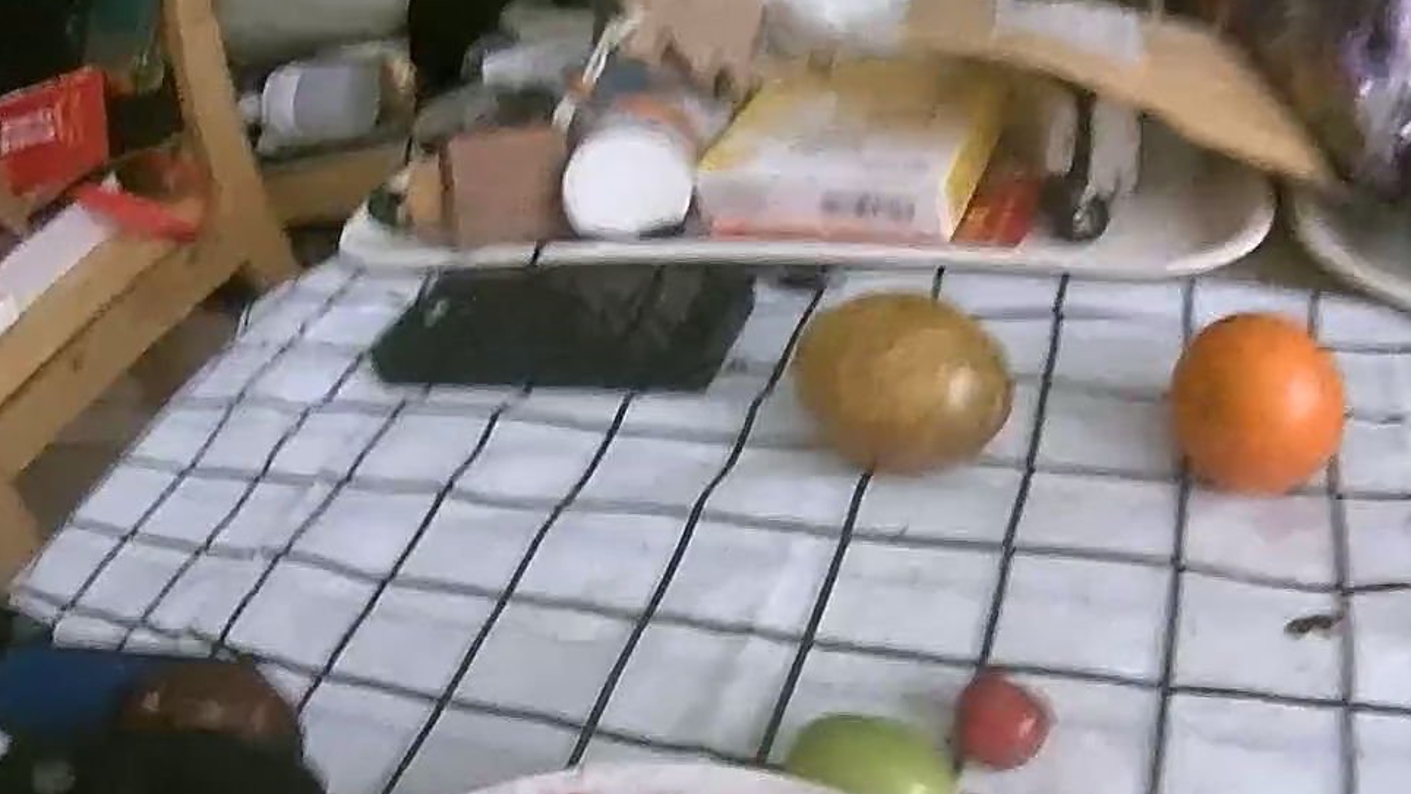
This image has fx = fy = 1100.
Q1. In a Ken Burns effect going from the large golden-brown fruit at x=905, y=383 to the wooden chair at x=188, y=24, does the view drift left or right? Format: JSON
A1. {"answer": "left"}

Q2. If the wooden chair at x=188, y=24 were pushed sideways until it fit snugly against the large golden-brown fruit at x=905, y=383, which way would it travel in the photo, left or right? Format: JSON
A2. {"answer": "right"}

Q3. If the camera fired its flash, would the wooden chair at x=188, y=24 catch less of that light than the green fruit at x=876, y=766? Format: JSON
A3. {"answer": "yes"}

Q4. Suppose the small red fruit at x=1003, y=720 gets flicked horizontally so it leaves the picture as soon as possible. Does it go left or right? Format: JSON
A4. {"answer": "right"}

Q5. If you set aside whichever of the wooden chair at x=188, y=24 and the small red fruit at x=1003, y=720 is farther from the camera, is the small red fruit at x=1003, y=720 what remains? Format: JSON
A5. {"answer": "yes"}

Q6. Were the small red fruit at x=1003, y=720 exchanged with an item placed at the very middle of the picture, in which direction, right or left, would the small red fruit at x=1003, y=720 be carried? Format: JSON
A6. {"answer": "left"}

